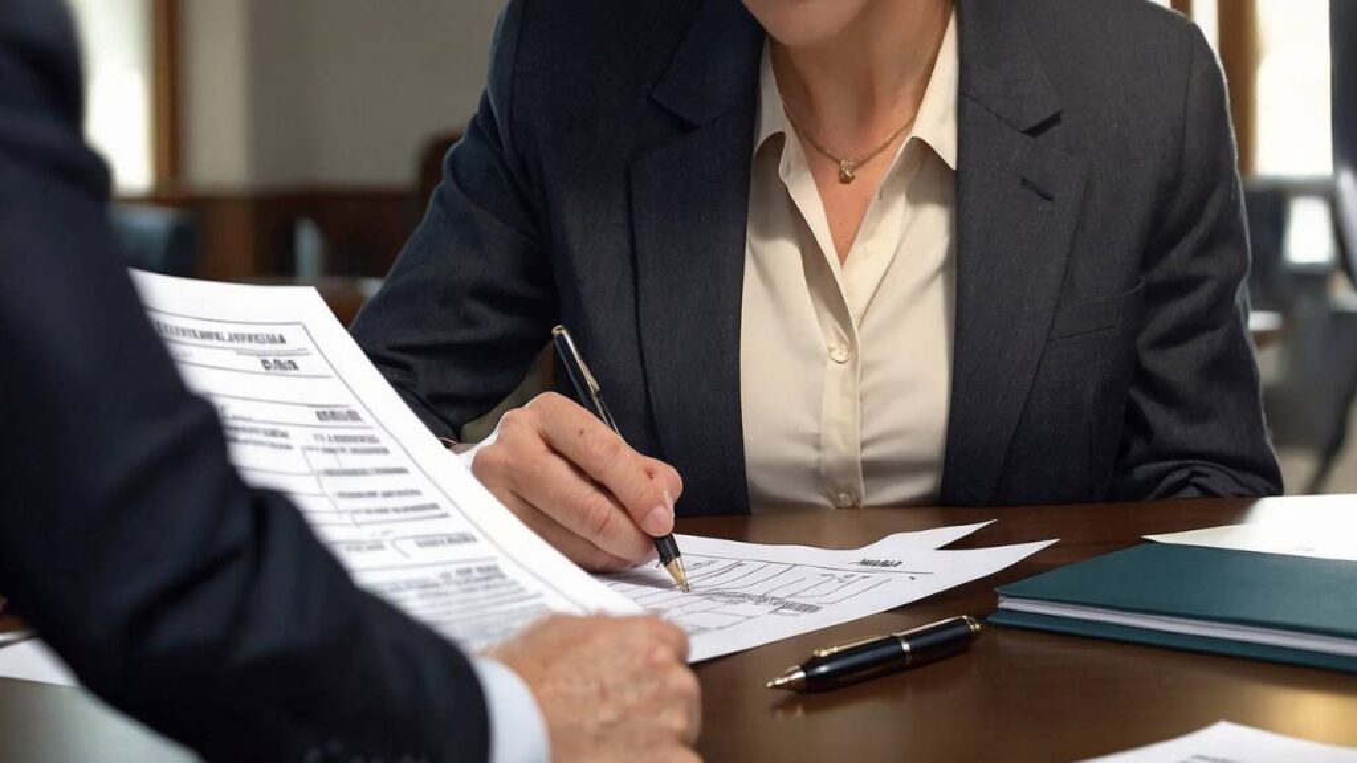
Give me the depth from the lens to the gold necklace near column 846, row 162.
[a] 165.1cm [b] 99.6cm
[a]

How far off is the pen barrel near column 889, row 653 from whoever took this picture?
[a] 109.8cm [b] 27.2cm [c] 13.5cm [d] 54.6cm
[a]

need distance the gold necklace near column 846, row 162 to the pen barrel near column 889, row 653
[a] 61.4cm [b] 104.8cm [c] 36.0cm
[a]

